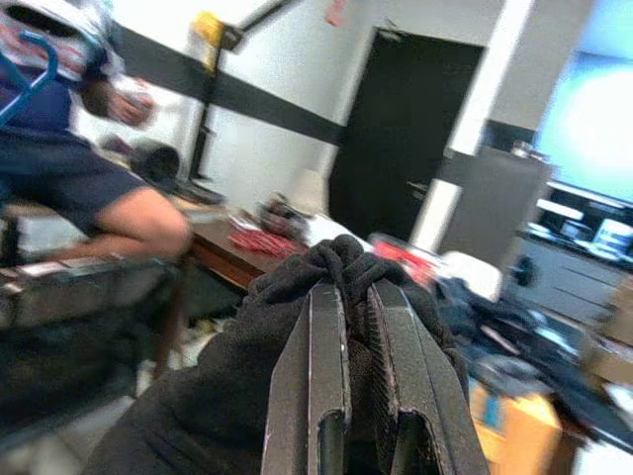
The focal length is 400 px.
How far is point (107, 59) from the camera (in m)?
1.01
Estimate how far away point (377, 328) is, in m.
0.08
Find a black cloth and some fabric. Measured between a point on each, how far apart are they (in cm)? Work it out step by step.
Black cloth: at (199, 421), depth: about 12.0 cm
Fabric: at (57, 172), depth: about 91.8 cm
Gap in the image plane: about 58.9 cm
Depth gap = 91.8 - 12.0 = 79.8 cm
Distance = sqrt(gap in the image plane^2 + depth gap^2) = sqrt(58.9^2 + 79.8^2) = 99.2 cm
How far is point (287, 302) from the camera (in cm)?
11.5
